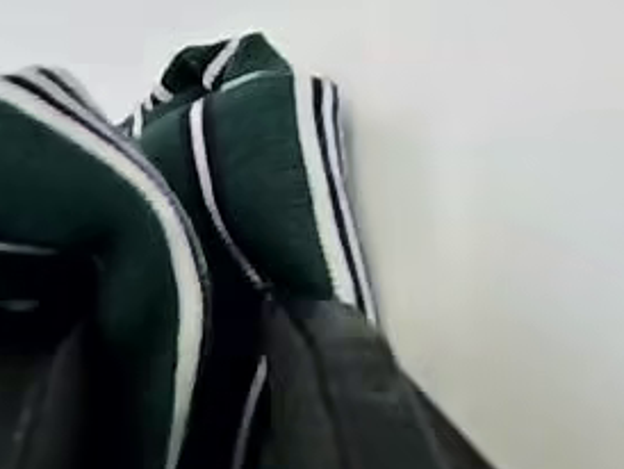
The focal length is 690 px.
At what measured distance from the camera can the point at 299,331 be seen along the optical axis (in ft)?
0.268

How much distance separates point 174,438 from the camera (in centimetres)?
8.2

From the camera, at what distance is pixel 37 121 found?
2.91 inches

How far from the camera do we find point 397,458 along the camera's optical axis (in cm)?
6.7

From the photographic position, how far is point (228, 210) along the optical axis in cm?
10.4

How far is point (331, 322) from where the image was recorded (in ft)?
0.275

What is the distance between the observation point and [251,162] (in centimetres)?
10.7

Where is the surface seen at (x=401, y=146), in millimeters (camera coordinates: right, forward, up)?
(13, 108, 13)

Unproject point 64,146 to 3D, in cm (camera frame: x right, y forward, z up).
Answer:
(-2.8, 7.5, 1.0)

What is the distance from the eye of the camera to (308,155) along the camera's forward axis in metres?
0.106

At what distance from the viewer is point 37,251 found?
0.076 metres

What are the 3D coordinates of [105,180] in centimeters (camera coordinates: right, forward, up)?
(-2.4, 7.7, 0.6)
